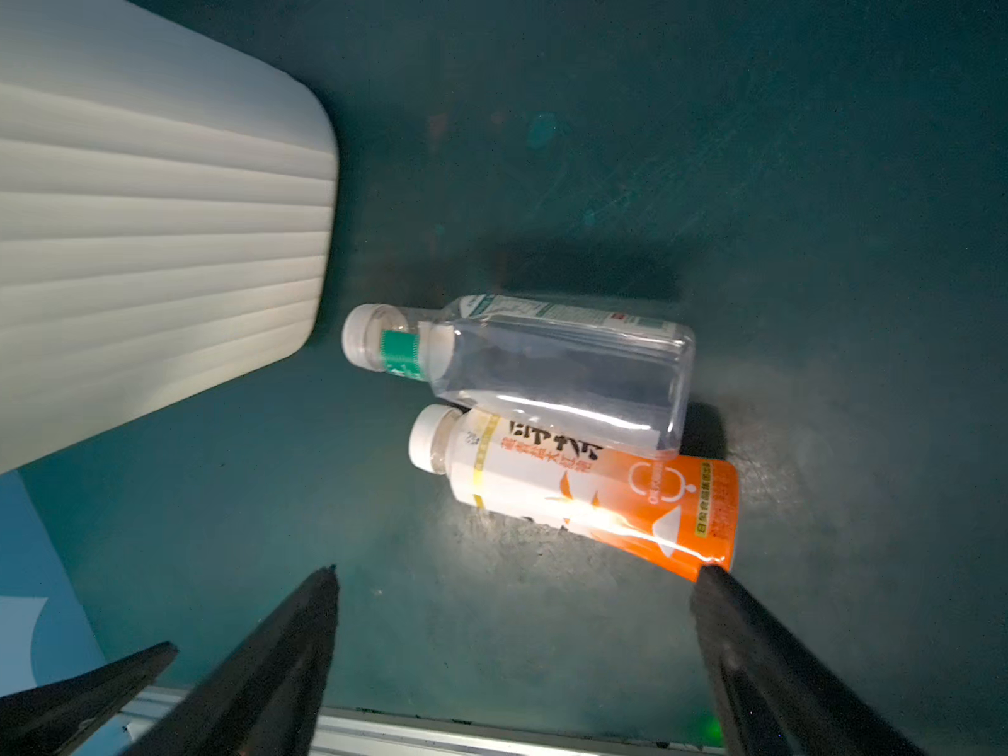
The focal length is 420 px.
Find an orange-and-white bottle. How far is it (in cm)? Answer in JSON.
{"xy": [654, 508], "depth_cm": 20.4}
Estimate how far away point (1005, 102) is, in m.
0.17
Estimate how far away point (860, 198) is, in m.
0.20
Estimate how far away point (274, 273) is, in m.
0.27
